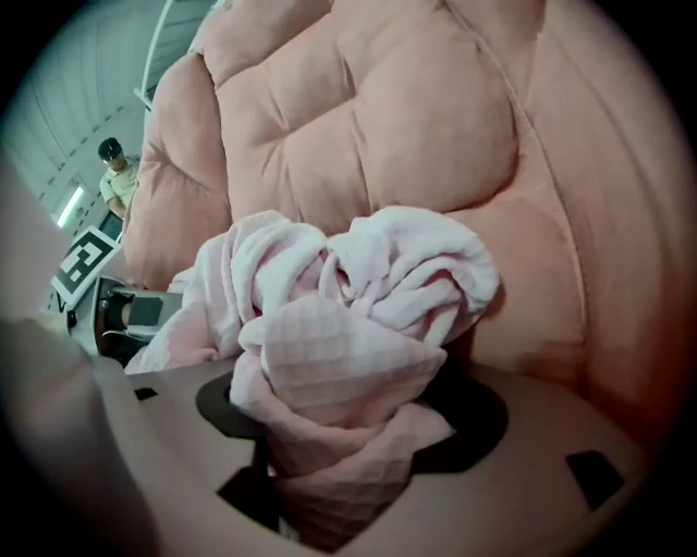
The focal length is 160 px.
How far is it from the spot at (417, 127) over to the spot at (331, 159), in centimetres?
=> 8.4
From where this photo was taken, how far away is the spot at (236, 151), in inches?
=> 7.0
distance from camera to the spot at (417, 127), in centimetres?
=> 8.5
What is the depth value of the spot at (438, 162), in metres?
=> 0.090
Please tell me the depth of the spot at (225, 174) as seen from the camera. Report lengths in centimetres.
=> 20.8
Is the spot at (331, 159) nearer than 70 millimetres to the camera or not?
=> No.
